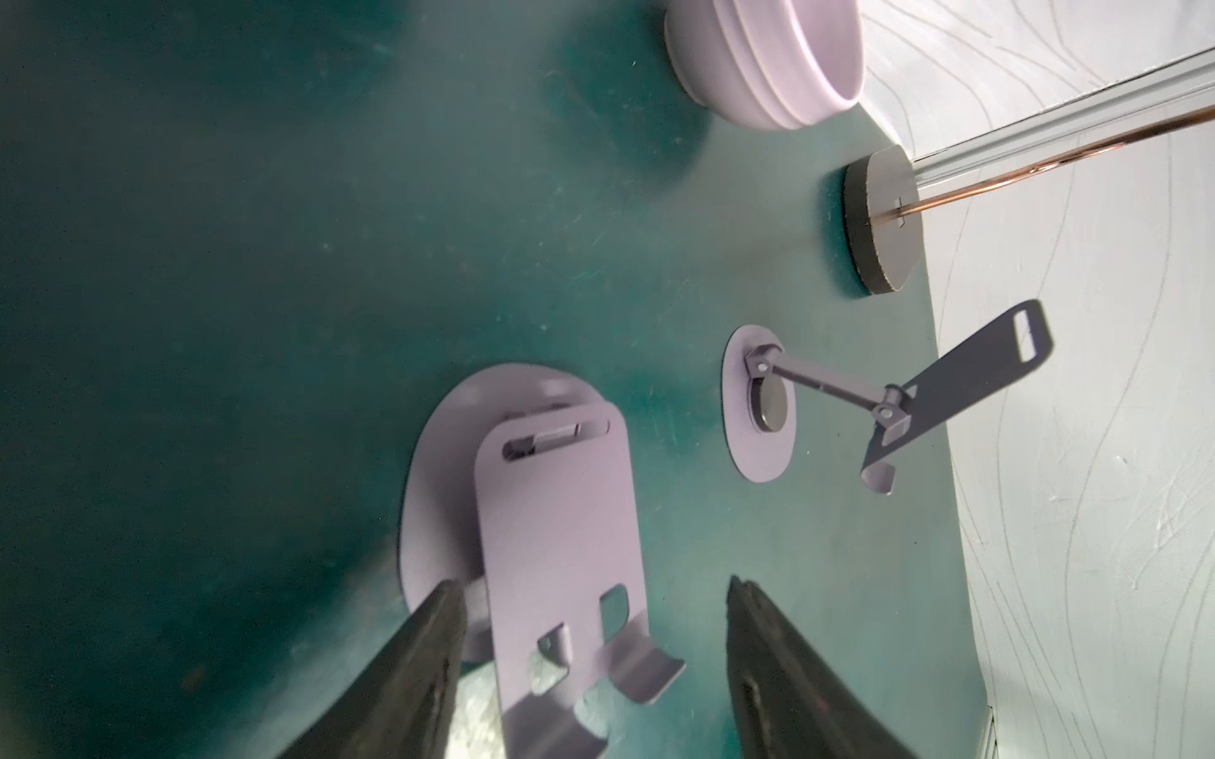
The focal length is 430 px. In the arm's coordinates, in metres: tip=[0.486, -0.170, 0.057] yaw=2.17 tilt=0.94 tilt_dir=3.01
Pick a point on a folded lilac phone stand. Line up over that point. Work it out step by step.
Folded lilac phone stand: at (558, 525)
Spot straight below the gripper: (532, 580)
Offset right in the image ≈ 0.009 m
Offset up in the image ≈ 0.012 m
Image right, in the arm's axes = (cos(yaw), sin(yaw)) = (cos(2.17), sin(2.17)) = (-0.564, 0.826)
Image up, in the arm's axes = (-sin(yaw), cos(yaw)) = (-0.826, -0.564)
Move = offset right * image right + offset up * image up = 0.009 * (-0.564, 0.826) + 0.012 * (-0.826, -0.564) = (-0.015, 0.001) m
New position = tip + move = (0.486, -0.170) + (-0.015, 0.001) = (0.471, -0.169) m
Distance to move = sqrt((-0.015)^2 + 0.001^2) = 0.015 m
Already lined up (within 0.02 m)? 0.015 < 0.02, so yes
